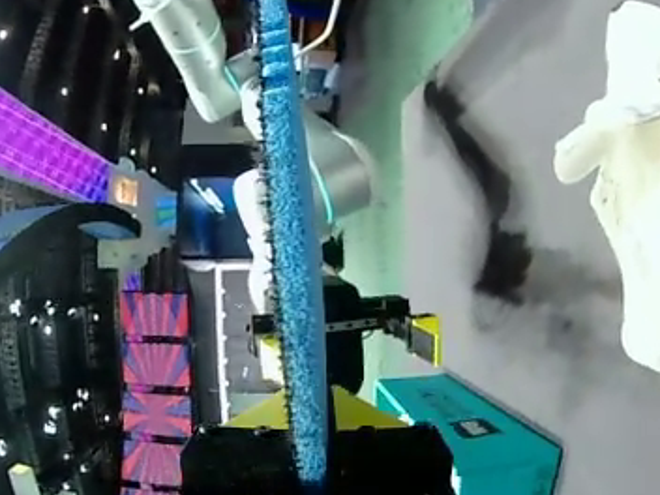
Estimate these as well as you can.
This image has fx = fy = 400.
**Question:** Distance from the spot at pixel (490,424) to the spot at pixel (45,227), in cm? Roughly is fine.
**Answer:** 550 centimetres

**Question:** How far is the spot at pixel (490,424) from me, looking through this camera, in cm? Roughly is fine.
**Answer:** 46 centimetres

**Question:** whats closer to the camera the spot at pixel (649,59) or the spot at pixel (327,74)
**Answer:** the spot at pixel (649,59)

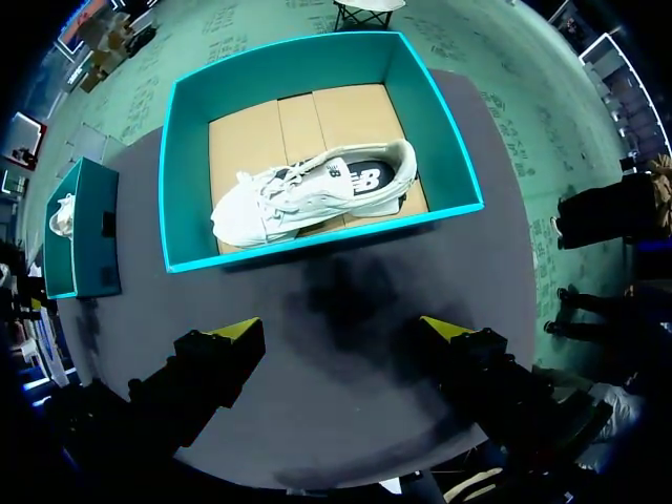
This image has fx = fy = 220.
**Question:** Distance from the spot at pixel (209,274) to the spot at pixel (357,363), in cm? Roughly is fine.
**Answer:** 29 centimetres

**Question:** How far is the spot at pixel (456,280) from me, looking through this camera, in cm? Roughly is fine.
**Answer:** 35 centimetres

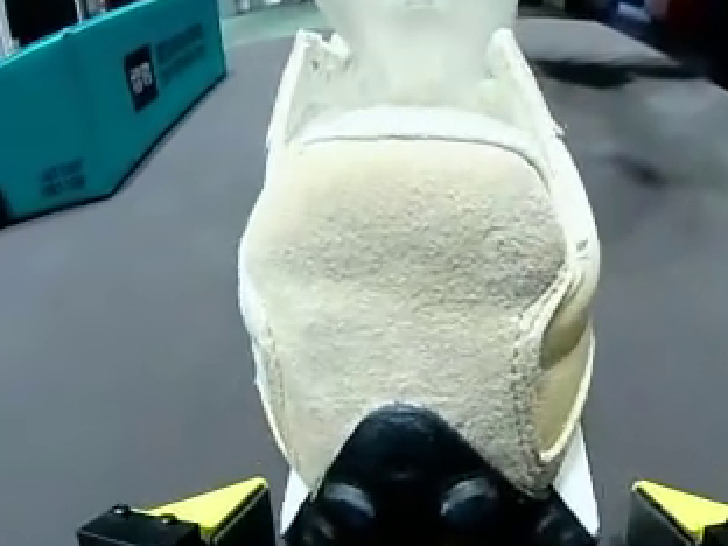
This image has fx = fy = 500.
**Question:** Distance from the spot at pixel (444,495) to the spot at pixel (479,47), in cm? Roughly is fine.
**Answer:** 15 centimetres

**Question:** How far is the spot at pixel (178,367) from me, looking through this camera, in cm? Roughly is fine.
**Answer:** 20 centimetres

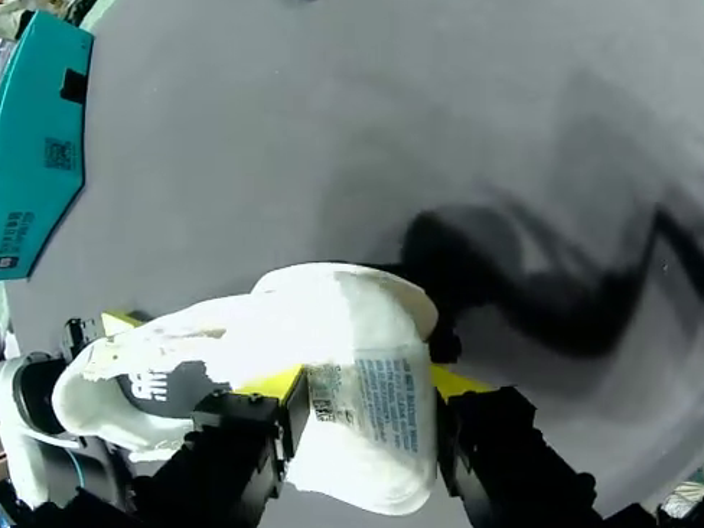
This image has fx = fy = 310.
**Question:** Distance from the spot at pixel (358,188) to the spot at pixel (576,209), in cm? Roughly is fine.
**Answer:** 14 centimetres

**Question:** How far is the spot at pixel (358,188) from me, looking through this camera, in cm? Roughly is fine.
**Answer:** 18 centimetres

